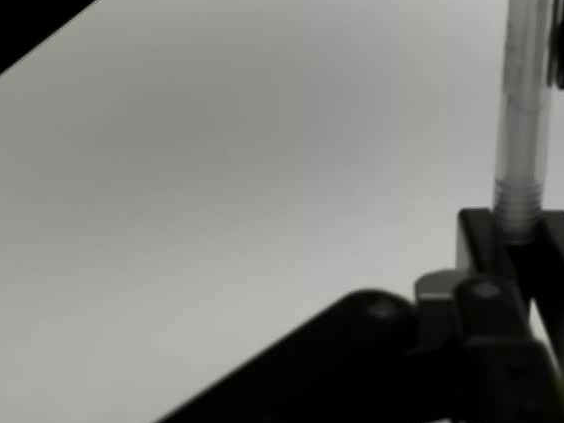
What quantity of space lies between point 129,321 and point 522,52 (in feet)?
0.92

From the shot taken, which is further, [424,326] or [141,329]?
[141,329]

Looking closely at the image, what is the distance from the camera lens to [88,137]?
16.34 inches

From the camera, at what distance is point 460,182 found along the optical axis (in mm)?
350

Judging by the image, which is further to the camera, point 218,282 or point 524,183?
point 218,282

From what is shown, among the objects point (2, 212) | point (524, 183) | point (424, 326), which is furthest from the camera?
point (2, 212)

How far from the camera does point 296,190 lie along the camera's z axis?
1.226 ft

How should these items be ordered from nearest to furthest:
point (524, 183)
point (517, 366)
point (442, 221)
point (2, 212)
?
1. point (517, 366)
2. point (524, 183)
3. point (442, 221)
4. point (2, 212)

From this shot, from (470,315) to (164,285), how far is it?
28.1 centimetres

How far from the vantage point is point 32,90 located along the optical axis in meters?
0.43

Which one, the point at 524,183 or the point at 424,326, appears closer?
the point at 424,326

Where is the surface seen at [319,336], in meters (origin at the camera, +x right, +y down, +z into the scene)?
(0.006, 0.019, 0.114)

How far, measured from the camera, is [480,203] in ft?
1.13

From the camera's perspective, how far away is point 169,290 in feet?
1.25

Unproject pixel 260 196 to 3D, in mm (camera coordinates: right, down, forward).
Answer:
(-10, -8, 379)

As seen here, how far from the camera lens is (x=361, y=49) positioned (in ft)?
1.24

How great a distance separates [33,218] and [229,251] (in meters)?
0.11

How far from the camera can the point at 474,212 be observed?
0.16 meters

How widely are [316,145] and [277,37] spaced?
6.6 cm

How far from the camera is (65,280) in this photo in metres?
0.40

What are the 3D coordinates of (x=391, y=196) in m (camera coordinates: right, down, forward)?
(0.054, -0.007, 0.358)

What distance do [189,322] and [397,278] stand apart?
0.347 ft

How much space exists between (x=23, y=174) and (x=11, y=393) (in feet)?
0.38
